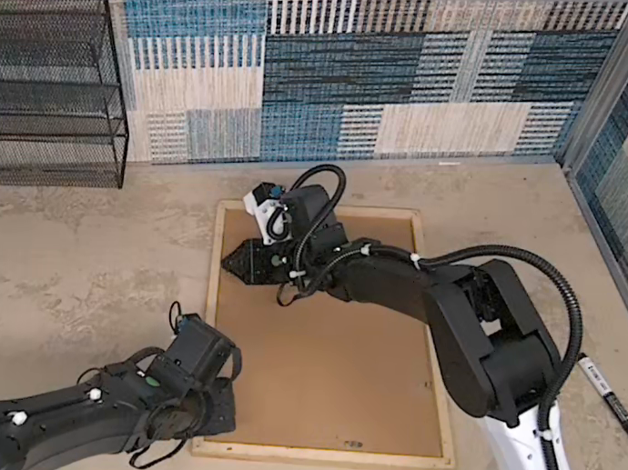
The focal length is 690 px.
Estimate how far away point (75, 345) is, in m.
1.009
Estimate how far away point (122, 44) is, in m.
1.085
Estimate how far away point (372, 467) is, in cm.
87.8
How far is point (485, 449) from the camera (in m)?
0.909
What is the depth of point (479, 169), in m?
1.259
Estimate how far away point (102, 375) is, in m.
0.647
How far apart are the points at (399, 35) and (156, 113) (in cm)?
41.9
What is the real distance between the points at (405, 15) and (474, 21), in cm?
11.0
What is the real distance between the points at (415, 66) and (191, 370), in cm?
68.5
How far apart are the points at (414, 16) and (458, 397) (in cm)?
63.7
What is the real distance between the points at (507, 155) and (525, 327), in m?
0.717
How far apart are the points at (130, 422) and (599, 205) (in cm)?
96.5
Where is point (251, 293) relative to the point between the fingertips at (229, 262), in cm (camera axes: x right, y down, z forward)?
3.0, 4.1, -8.1
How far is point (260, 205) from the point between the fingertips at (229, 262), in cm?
11.6
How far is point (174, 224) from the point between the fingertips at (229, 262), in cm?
13.6
